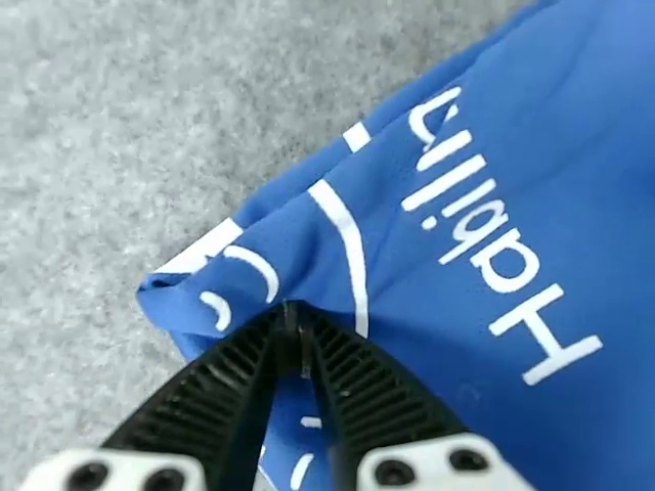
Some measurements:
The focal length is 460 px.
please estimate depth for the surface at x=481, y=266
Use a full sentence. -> The camera sees the surface at x=481, y=266 at a depth of 0.126 meters.
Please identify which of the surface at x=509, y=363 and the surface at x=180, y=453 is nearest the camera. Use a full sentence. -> In the comparison between the surface at x=509, y=363 and the surface at x=180, y=453, the closer to the camera is the surface at x=180, y=453.
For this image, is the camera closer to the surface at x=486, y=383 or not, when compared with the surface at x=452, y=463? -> No
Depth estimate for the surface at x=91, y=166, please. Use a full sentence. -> The surface at x=91, y=166 appears at a camera distance of 0.116 meters.
